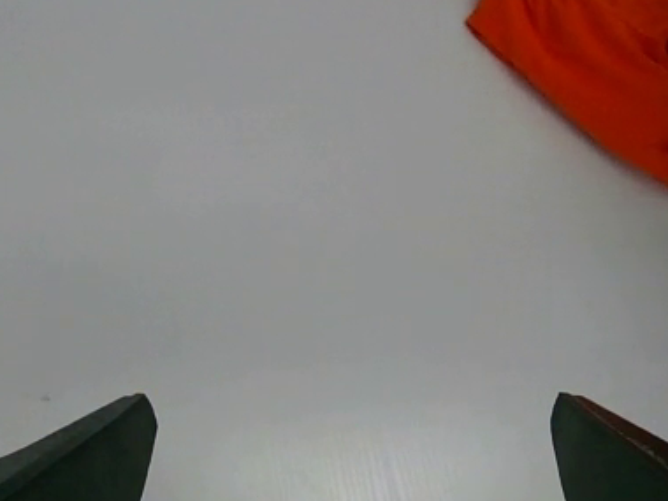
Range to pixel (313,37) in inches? 23.7 inches from the camera.
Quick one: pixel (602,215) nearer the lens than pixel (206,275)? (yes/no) No.
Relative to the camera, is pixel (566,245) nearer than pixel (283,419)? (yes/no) No.
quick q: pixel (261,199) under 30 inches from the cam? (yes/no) Yes.
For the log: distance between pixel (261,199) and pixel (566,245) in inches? About 10.2 inches, straight-line.
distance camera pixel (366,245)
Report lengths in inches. Close to 21.4 inches.
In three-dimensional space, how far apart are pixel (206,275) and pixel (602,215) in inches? I get 13.5 inches.
